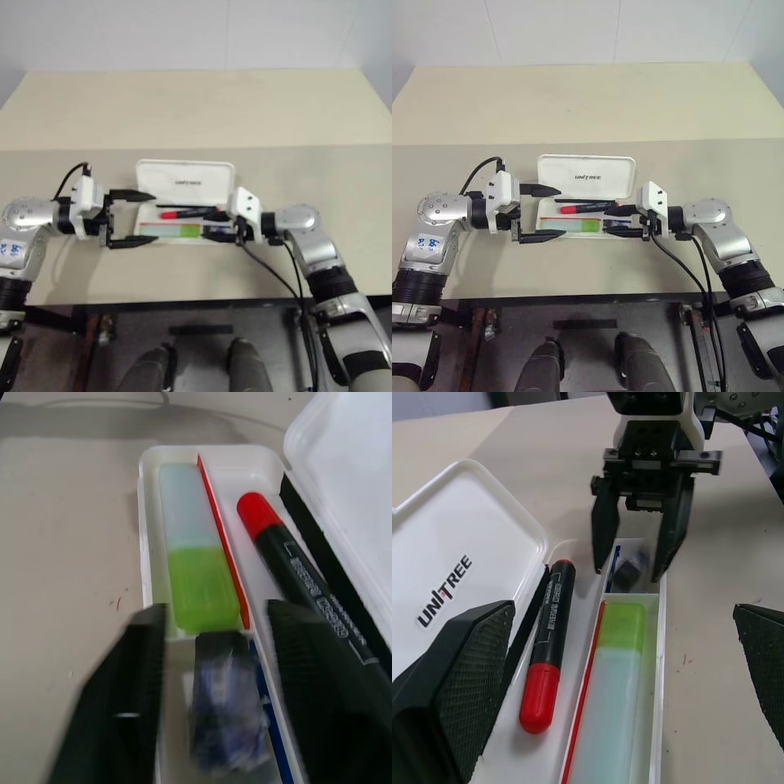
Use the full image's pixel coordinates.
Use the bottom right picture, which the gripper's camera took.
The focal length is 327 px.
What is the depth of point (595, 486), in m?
0.231
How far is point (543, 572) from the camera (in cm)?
22.7
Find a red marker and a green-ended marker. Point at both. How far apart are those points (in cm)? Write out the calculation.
Red marker: at (547, 644), depth: about 17.4 cm
Green-ended marker: at (616, 681), depth: about 16.9 cm
Gap in the image plane: about 4.1 cm
Depth gap = 17.4 - 16.9 = 0.5 cm
Distance = sqrt(gap in the image plane^2 + depth gap^2) = sqrt(4.1^2 + 0.5^2) = 4.1 cm
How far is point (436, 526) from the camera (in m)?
0.181
